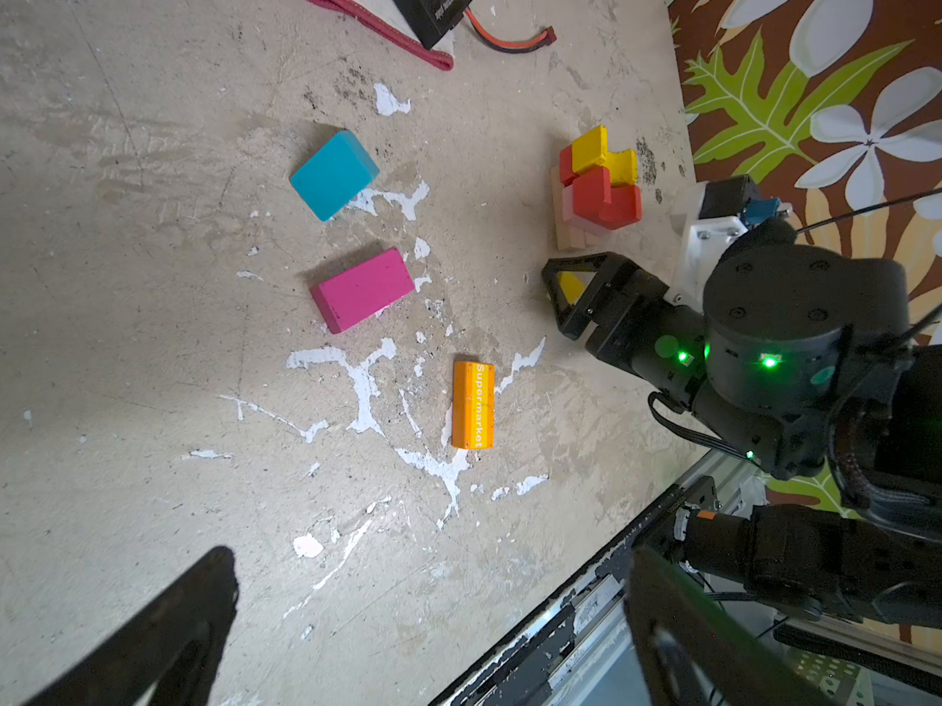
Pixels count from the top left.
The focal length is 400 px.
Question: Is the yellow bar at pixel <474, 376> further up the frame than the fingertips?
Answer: yes

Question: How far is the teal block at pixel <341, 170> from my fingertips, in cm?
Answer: 20.7

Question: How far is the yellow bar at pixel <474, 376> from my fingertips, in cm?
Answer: 19.7

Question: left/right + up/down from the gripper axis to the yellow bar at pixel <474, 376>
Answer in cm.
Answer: right by 3.4; down by 5.7

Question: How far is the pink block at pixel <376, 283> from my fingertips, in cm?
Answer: 17.7

